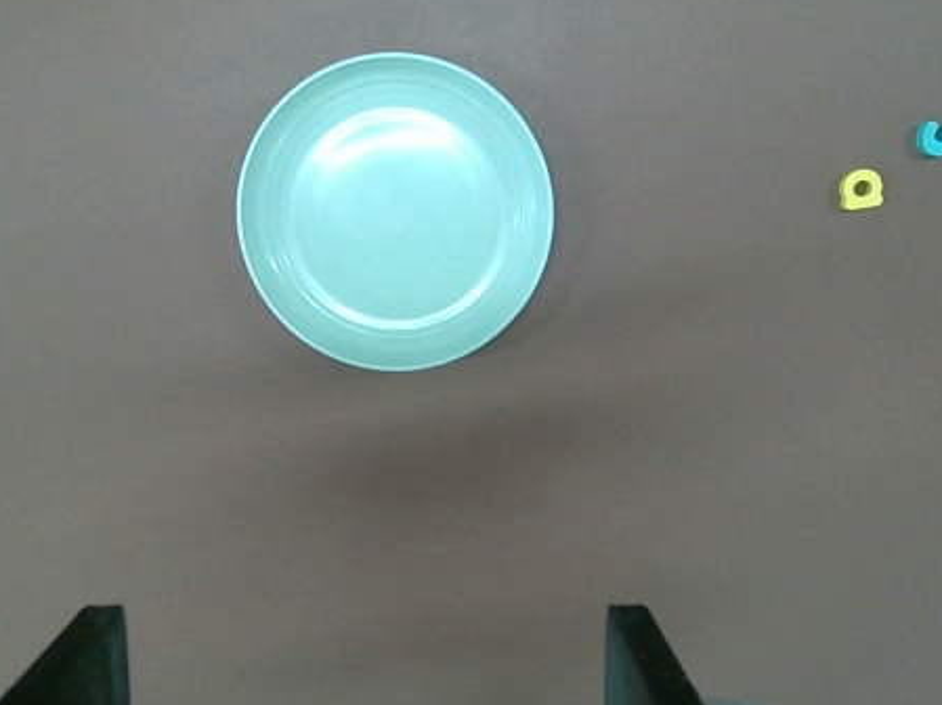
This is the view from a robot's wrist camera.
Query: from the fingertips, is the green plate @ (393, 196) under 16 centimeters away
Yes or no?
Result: No.
